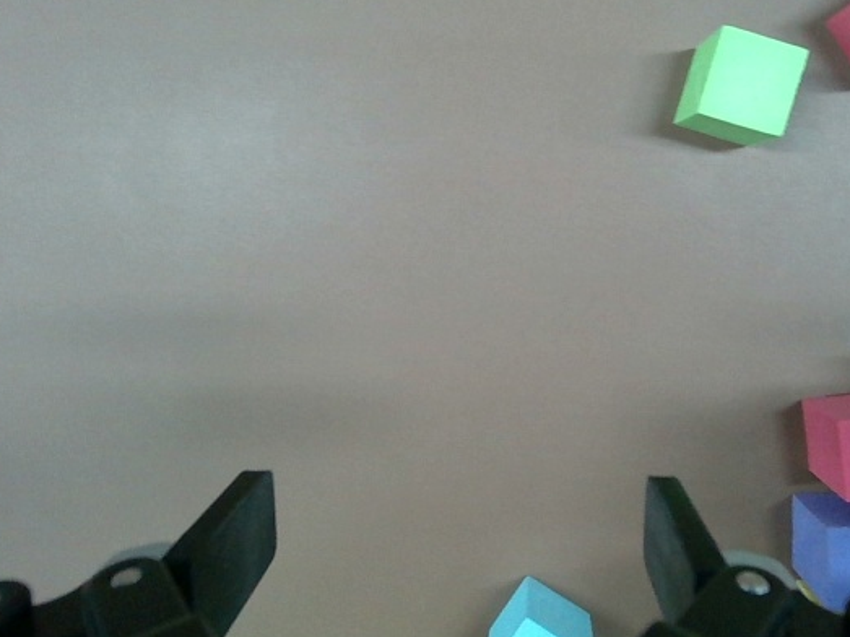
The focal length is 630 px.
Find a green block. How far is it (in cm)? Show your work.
Position in the image: (743, 77)
Edge pixels: (725, 138), (757, 34)
Size in the image = sqrt((757 - 725)^2 + (138 - 34)^2) = 109 px
True size ≈ 7.2 cm
Distance = focal length * true size / size in the image = 630 * 7.2 / 109 = 41.6 cm
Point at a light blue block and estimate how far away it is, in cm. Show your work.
Position in the image: (537, 621)
Edge pixels: (499, 615), (589, 615)
Size in the image = 589 - 499 = 90 px
True size ≈ 7.2 cm
Distance = focal length * true size / size in the image = 630 * 7.2 / 90 = 50.4 cm
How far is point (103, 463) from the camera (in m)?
0.528
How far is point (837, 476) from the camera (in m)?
0.446
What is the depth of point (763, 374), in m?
0.494
